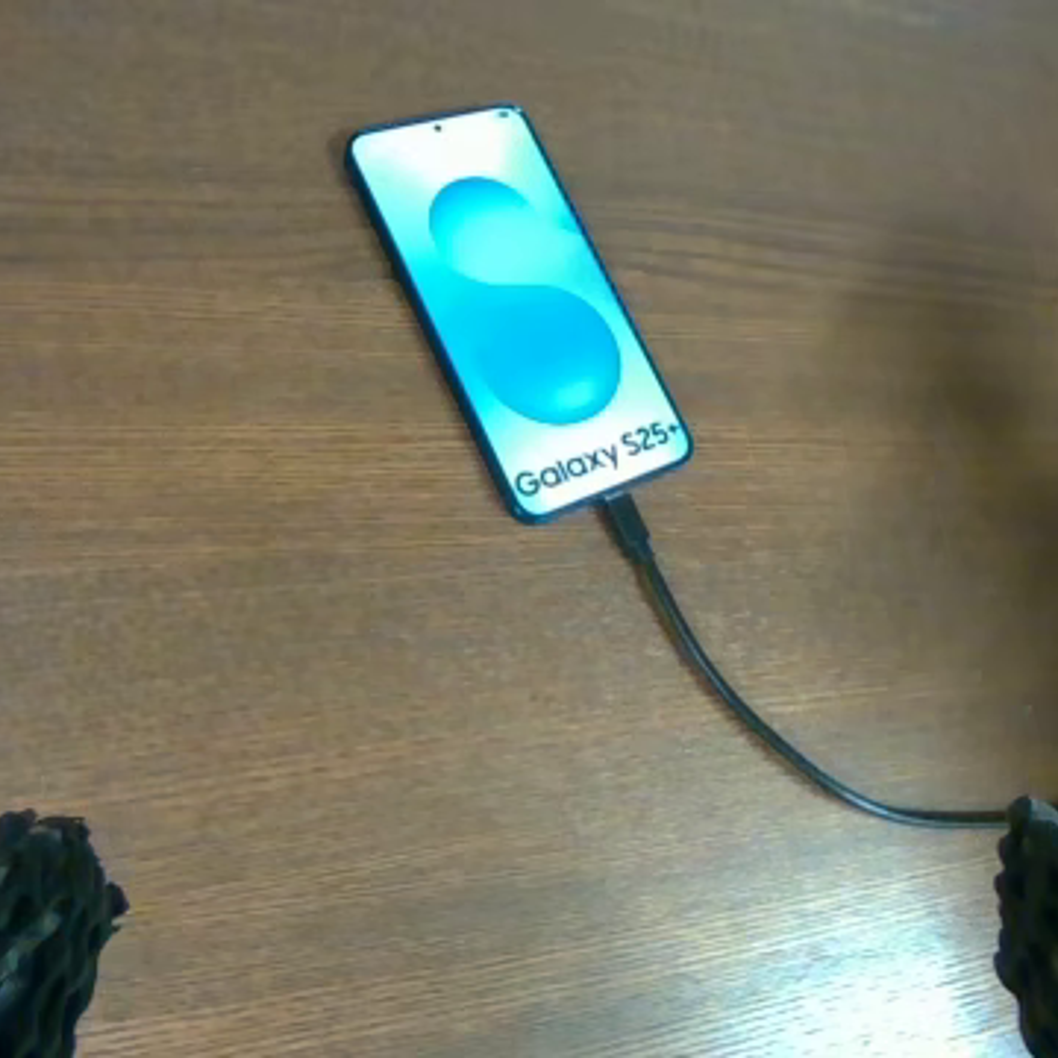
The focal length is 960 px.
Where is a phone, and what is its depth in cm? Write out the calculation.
Location: (574, 421)
Endpoints: (432, 114), (608, 492)
Span in the image = √((608 - 432)² + (492 - 114)²) = 417 px
True span ≈ 15.6 cm
Distance = focal length · true span / span in the image = 960 · 15.6 / 417 = 35.9 cm
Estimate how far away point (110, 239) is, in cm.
30.8
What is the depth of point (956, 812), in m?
0.350
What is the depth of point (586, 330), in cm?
34.6
